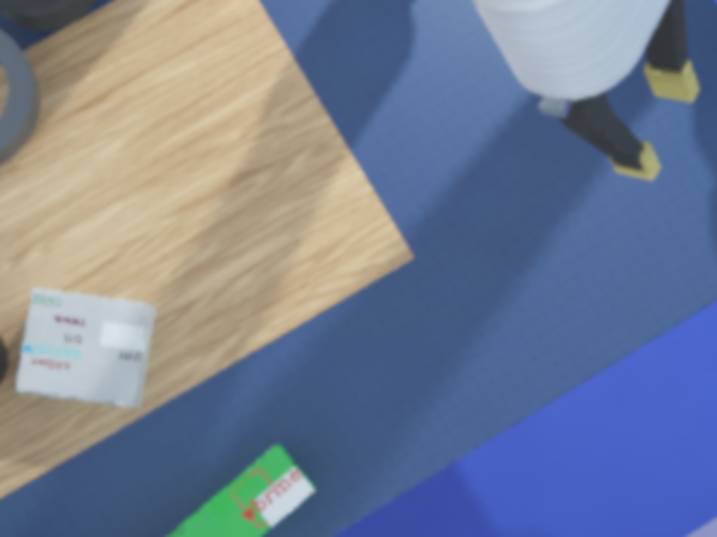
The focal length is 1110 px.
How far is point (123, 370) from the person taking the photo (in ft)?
2.527

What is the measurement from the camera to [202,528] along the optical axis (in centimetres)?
74.5

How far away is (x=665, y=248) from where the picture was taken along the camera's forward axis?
2.713 ft

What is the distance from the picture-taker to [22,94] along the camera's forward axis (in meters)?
0.810

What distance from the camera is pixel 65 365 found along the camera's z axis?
770 mm
